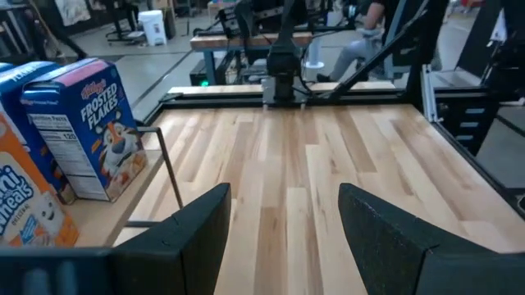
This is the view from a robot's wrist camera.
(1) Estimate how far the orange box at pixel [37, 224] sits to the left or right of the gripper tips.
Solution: 17.3cm left
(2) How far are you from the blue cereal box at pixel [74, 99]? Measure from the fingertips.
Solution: 20.5cm
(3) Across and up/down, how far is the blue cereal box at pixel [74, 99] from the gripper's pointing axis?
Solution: 16.6cm left, 2.1cm up
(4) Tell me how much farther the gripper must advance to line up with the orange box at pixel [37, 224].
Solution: 6.2cm
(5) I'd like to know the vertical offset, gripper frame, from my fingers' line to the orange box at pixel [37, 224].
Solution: 6.0cm down
